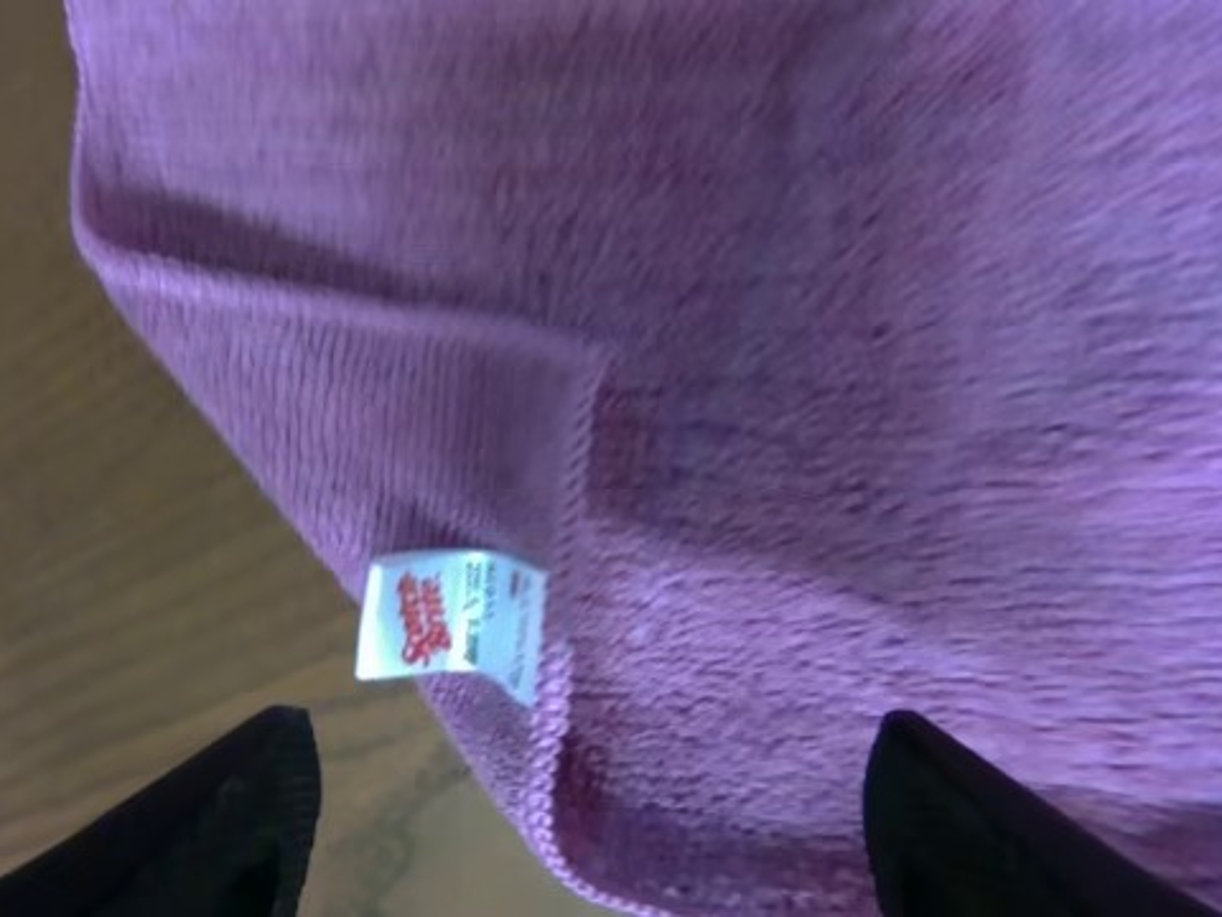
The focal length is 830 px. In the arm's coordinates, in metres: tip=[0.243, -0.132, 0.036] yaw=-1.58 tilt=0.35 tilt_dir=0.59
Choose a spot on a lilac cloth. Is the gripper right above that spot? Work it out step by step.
Lilac cloth: at (836, 317)
Spot straight below the gripper: (632, 616)
Gap right in the picture ≈ 0.031 m
Gap up in the picture ≈ 0.049 m
Picture right, in the arm's axes = (cos(yaw), sin(yaw)) = (cos(-1.58), sin(-1.58)) = (-0.009, -1.000)
Picture up, in the arm's axes = (-sin(yaw), cos(yaw)) = (1.000, -0.009)
Move = gap right · picture right + gap up · picture up = 0.031 · (-0.009, -1.000) + 0.049 · (1.000, -0.009) = (0.049, -0.031) m
Target = tip + move = (0.243, -0.132) + (0.049, -0.031) = (0.292, -0.163) m
Distance to move = √(0.049² + (-0.031)²) = 0.058 m
Lined up (within 0.02 m)? 0.058 ≥ 0.02, so no
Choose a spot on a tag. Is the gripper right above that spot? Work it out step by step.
Tag: at (451, 599)
Spot straight below the gripper: (632, 616)
Gap right in the picture ≈ -0.027 m
Gap up in the picture ≈ 0.005 m
Picture right, in the arm's axes = (cos(yaw), sin(yaw)) = (cos(-1.58), sin(-1.58)) = (-0.009, -1.000)
Picture up, in the arm's axes = (-sin(yaw), cos(yaw)) = (1.000, -0.009)
Move = gap right · picture right + gap up · picture up = -0.027 · (-0.009, -1.000) + 0.005 · (1.000, -0.009) = (0.005, 0.027) m
Target = tip + move = (0.243, -0.132) + (0.005, 0.027) = (0.248, -0.105) m
Distance to move = √(0.005² + 0.027²) = 0.027 m
Lined up (within 0.02 m)? 0.027 ≥ 0.02, so no
